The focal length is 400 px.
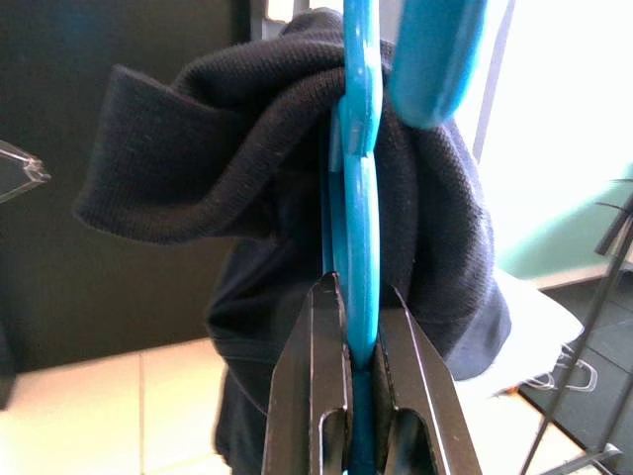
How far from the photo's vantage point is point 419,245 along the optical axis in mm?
110

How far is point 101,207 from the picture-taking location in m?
0.10

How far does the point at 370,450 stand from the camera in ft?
0.24

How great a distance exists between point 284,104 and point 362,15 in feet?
0.09

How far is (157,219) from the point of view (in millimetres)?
104

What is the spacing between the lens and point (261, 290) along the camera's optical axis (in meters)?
0.16

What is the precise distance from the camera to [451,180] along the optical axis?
9.8cm

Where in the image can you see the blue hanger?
[358,237]

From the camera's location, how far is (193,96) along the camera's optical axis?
0.10 meters

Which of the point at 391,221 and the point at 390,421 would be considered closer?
the point at 390,421

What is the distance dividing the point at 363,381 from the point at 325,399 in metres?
0.01

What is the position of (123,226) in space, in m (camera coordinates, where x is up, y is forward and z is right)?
(0.001, 0.104, -0.050)

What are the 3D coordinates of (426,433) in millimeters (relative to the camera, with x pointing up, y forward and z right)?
(-31, 61, 17)

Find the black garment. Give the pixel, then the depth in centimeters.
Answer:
[247, 198], 10.0 centimeters

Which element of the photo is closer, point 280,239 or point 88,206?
point 88,206

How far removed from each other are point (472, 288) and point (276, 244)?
7.1cm

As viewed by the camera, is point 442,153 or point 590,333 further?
point 590,333

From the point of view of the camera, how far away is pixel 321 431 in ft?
0.20
